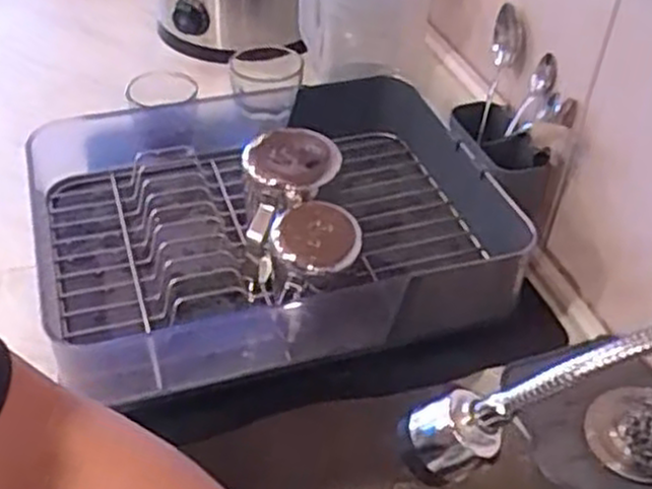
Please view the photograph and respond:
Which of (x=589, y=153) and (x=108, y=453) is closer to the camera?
(x=108, y=453)

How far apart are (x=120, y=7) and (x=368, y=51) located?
414mm

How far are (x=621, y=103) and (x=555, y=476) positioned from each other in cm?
32.1

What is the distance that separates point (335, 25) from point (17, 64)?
460 millimetres

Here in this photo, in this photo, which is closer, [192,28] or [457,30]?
[457,30]

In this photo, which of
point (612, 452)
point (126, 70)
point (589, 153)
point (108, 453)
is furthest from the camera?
point (126, 70)

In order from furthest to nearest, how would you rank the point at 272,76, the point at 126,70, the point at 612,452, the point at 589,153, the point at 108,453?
the point at 126,70 → the point at 272,76 → the point at 589,153 → the point at 612,452 → the point at 108,453

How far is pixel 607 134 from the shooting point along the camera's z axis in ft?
2.307

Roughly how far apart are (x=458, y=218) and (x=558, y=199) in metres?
0.103

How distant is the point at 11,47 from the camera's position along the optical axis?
114.2 centimetres

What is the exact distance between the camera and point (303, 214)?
65.3 centimetres

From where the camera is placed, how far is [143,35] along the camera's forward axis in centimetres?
113.7

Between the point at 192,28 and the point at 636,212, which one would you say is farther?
the point at 192,28

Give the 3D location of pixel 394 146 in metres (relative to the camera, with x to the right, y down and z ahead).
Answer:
(0.078, -0.112, 0.899)

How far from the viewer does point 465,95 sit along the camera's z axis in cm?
88.1

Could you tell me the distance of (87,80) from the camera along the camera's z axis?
1.054 meters

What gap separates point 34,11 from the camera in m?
1.209

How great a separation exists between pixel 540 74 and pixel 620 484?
0.374 metres

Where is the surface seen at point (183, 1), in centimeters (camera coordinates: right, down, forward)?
(-19.6, -33.3, 106.6)

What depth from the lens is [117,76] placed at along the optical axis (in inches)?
41.24

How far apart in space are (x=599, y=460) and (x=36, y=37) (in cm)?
95.4

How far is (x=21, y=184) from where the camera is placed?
1.016 m

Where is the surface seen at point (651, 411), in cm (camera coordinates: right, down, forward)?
(24.8, 12.7, 61.0)
